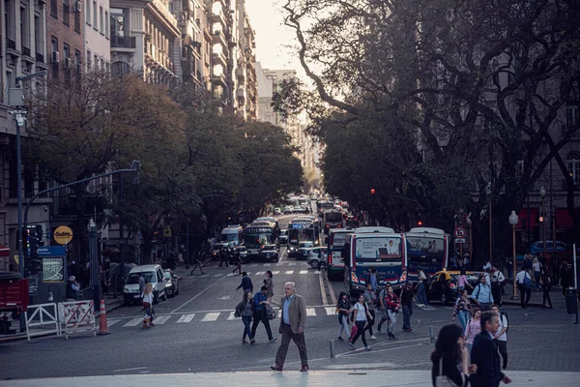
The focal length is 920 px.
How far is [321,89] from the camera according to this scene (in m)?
42.9

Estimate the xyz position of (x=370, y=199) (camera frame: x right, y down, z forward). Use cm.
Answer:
(668, 52, 7612)

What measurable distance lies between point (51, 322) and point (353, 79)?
673 inches

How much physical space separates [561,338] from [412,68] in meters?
13.9

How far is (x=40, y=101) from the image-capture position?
44344 millimetres

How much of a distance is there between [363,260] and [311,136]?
11.5 meters

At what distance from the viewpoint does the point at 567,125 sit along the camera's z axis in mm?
46219

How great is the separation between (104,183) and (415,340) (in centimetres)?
3292

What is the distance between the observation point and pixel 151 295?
106ft

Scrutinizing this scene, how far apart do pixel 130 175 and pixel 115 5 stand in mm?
30624

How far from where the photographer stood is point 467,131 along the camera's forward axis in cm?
3781

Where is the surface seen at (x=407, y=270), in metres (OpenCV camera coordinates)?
(5.28, 3.45, 41.31)

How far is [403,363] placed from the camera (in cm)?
2066

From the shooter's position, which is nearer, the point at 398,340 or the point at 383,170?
the point at 398,340

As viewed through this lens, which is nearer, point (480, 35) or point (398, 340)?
point (398, 340)

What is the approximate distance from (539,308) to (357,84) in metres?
12.4

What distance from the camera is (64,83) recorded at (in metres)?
46.8

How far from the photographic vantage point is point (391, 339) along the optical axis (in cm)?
2605

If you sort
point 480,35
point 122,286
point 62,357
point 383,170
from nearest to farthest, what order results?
point 62,357, point 480,35, point 122,286, point 383,170

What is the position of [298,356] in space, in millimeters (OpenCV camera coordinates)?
(201, 3993, 22547)

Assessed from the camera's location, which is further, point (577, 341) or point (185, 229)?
point (185, 229)

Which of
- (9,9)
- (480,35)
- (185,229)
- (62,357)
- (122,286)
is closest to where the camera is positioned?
(62,357)

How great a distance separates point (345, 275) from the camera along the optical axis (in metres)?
47.5
